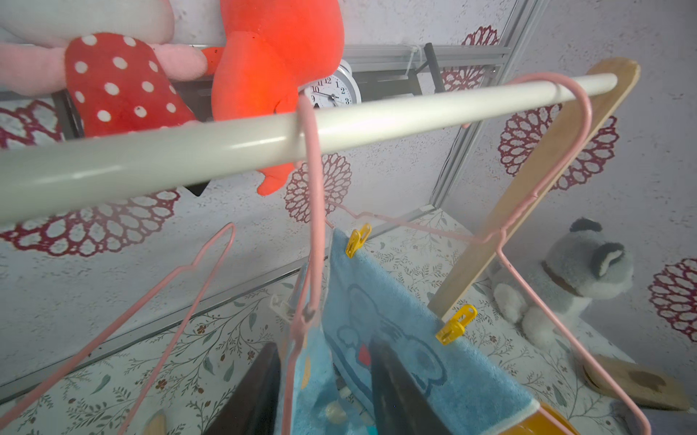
<question>What's the hand-relative offset to the blue cartoon towel near <480, 402>, in cm? Just the number. Use signs: + is left and down and forward.</question>
<answer>-14.1, +16.4, +6.8</answer>
<question>Tell me which way, left or right, the TCP should go for the yellow clothespin near <453, 330>.</question>
<answer>right</answer>
<question>how far forward along the tool axis is the yellow clothespin near <453, 330> relative to the finger tips
Report lengths in cm. Just the number.</question>
<answer>9.6</answer>
